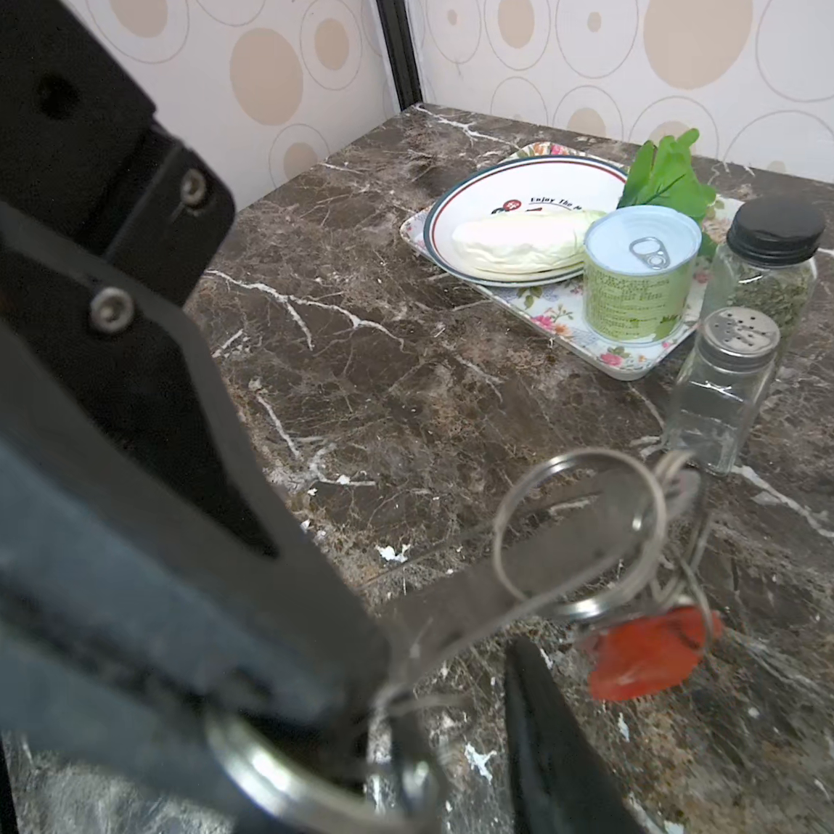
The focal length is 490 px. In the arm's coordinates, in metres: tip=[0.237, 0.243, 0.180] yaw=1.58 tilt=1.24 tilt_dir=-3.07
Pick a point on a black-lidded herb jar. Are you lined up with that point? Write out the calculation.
Black-lidded herb jar: at (763, 266)
Spot straight below the gripper: (506, 795)
Offset right in the image ≈ 0.166 m
Offset up in the image ≈ 0.194 m
Image right, in the arm's axes = (cos(yaw), sin(yaw)) = (cos(1.58), sin(1.58)) = (-0.009, 1.000)
Image up, in the arm's axes = (-sin(yaw), cos(yaw)) = (-1.000, -0.009)
Move = offset right · image right + offset up · image up = 0.166 · (-0.009, 1.000) + 0.194 · (-1.000, -0.009) = (-0.195, 0.164) m
Target = tip + move = (0.237, 0.243) + (-0.195, 0.164) = (0.042, 0.407) m
Length of the move = √((-0.195)² + 0.164²) = 0.255 m
Lined up (within 0.02 m)? 0.255 ≥ 0.02, so no
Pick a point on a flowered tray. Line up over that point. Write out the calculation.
Flowered tray: at (549, 305)
Spot straight below the gripper: (506, 795)
Offset right in the image ≈ 0.070 m
Offset up in the image ≈ 0.299 m
Image right, in the arm's axes = (cos(yaw), sin(yaw)) = (cos(1.58), sin(1.58)) = (-0.009, 1.000)
Image up, in the arm's axes = (-sin(yaw), cos(yaw)) = (-1.000, -0.009)
Move = offset right · image right + offset up · image up = 0.070 · (-0.009, 1.000) + 0.299 · (-1.000, -0.009) = (-0.300, 0.067) m
Target = tip + move = (0.237, 0.243) + (-0.300, 0.067) = (-0.063, 0.310) m
Length of the move = √((-0.300)² + 0.067²) = 0.307 m
Lined up already (within 0.02 m)? 0.307 ≥ 0.02, so no
